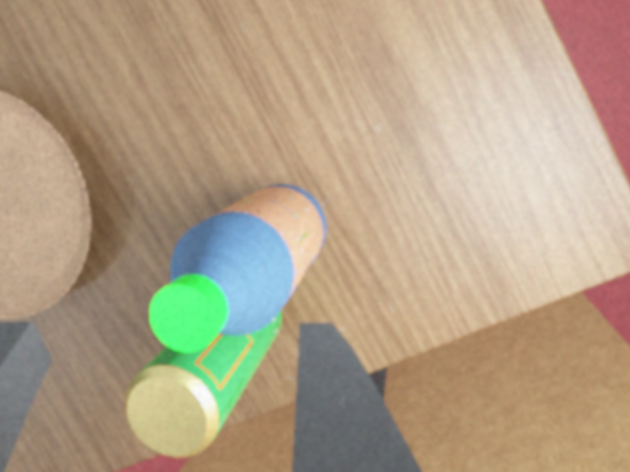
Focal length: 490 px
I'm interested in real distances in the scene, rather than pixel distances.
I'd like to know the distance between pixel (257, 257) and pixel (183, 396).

~8 centimeters

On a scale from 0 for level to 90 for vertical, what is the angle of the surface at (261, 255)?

~60 deg

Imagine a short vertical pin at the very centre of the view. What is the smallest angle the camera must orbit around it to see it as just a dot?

~19 deg

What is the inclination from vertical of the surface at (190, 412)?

~90 deg

